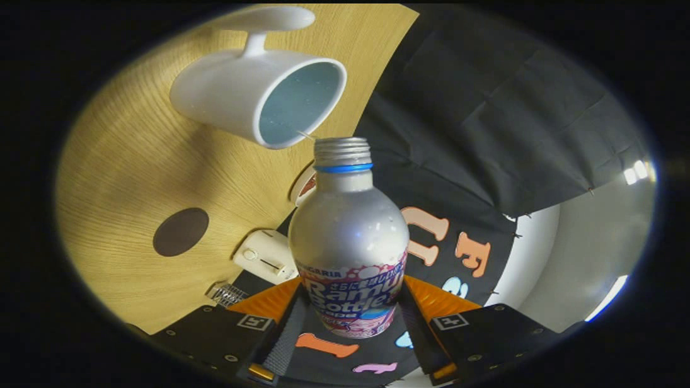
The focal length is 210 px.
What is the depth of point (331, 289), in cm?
10.0
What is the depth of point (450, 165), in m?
0.829
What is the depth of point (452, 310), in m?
0.084
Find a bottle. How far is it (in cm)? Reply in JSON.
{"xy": [350, 235], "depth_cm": 8.9}
